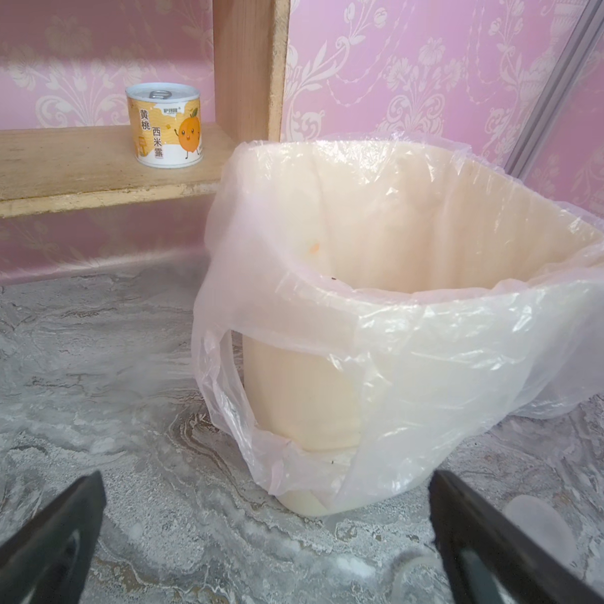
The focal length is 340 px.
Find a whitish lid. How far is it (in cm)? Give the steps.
Pixel: (151, 91)
Edges: (126, 92), (199, 92)
Apparent size = 199 - 126 = 73 px
True size ≈ 7.1 cm
Depth = focal length · true size / apparent size = 340 · 7.1 / 73 = 33.1 cm
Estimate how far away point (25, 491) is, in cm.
32.3
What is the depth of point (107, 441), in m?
0.363
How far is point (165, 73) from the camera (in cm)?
47.4
